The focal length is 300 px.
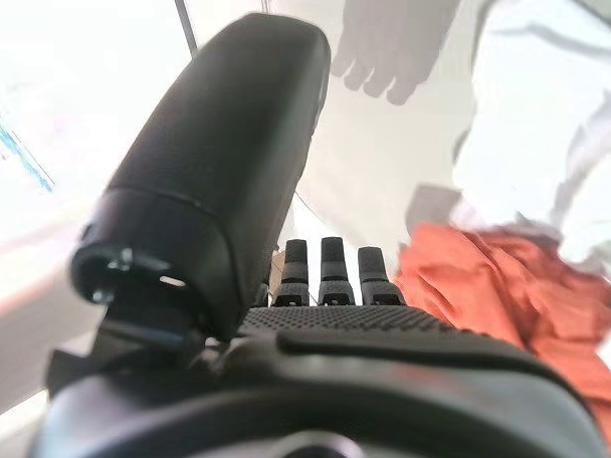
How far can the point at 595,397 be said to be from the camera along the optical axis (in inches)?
8.29

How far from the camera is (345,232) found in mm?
645

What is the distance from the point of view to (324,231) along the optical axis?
0.749 meters

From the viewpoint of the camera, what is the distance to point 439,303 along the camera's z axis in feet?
1.041

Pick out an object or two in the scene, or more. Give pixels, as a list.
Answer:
- orange cloth [490, 287]

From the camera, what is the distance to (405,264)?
0.377 m

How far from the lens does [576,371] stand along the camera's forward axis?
0.700 ft
